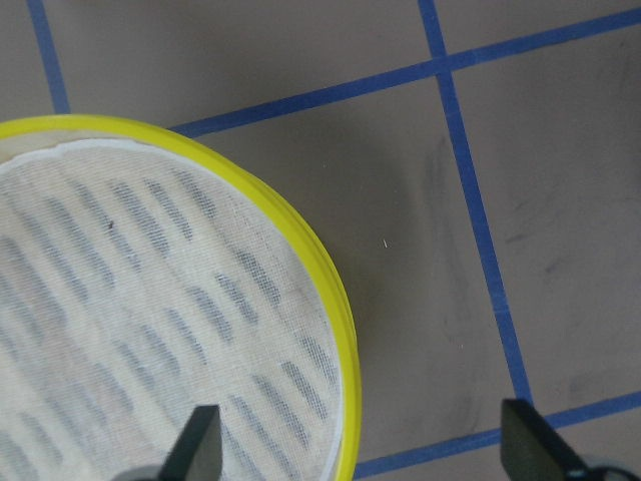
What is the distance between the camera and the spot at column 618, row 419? 294 mm
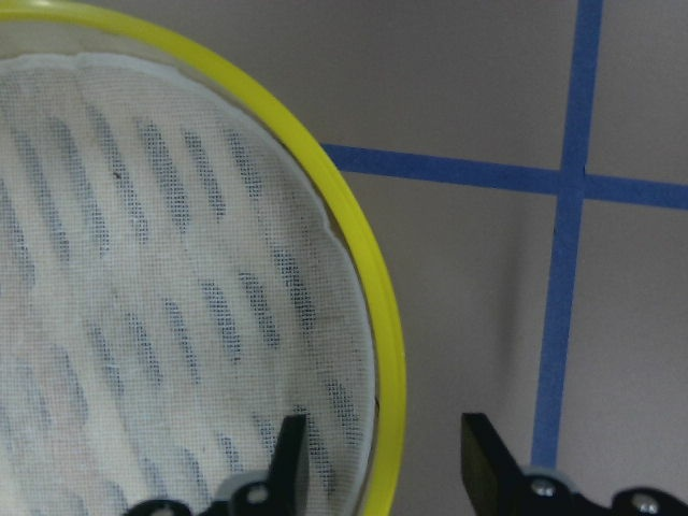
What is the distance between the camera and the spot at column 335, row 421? 171 mm
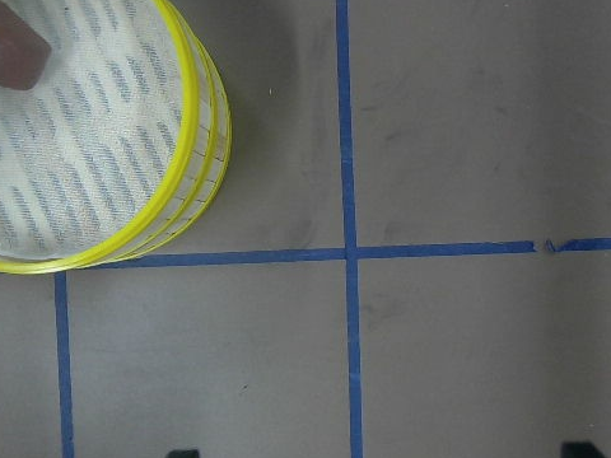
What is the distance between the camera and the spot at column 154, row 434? 501 mm
